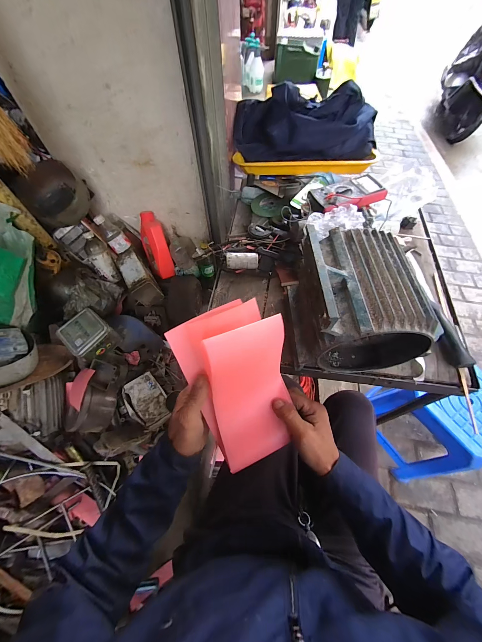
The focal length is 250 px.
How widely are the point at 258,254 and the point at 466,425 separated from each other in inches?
32.85

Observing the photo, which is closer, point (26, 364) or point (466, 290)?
point (26, 364)

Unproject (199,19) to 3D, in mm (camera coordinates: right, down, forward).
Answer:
(-74, -536, 437)

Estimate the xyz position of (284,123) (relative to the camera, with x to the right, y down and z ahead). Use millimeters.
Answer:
(121, -546, 680)

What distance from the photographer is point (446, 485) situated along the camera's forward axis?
3.490ft

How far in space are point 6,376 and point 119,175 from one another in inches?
25.36

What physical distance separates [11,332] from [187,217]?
24.31 inches

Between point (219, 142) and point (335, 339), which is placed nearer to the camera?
point (335, 339)

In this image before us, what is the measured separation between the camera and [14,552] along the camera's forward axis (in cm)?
62.2

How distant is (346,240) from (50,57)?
758 mm

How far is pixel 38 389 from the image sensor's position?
0.679m

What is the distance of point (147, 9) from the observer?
46.7 cm

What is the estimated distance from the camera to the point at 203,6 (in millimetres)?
450

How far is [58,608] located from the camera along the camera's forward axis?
0.875 ft

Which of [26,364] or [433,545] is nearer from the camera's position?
[433,545]

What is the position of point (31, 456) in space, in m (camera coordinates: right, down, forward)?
(-0.567, 0.368, 0.665)

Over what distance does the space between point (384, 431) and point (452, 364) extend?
0.875m

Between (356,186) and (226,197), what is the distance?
37.7cm

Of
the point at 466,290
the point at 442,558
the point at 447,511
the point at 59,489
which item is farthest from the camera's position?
the point at 466,290

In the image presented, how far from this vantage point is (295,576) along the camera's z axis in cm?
29.1

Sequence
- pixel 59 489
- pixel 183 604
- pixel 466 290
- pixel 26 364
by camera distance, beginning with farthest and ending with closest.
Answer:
pixel 466 290 > pixel 59 489 > pixel 26 364 > pixel 183 604

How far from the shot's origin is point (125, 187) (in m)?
0.799

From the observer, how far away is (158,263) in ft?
2.906
